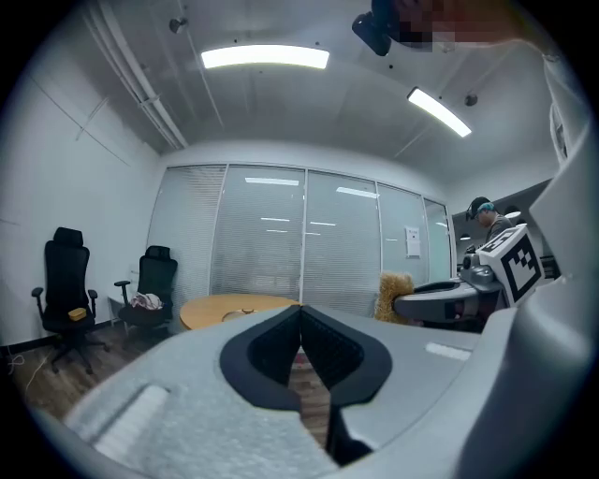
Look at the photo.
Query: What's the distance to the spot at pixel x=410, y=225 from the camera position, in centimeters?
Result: 202.1 cm
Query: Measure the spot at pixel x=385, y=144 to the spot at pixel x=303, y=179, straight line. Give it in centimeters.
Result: 194.5 cm
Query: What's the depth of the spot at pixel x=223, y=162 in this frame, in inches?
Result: 69.6 in
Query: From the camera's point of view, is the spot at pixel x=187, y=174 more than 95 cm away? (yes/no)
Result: yes
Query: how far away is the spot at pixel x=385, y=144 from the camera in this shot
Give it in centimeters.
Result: 223.6 cm
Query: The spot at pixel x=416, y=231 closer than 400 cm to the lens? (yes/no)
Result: yes
